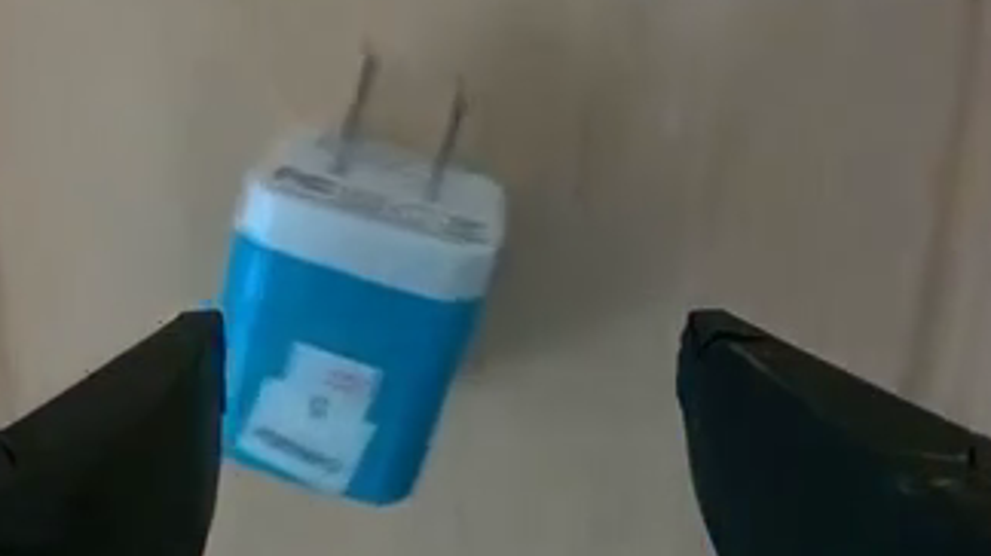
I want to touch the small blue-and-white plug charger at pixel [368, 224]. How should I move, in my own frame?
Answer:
Left: 0.010 m, up: 0.010 m, forward: 0.010 m.
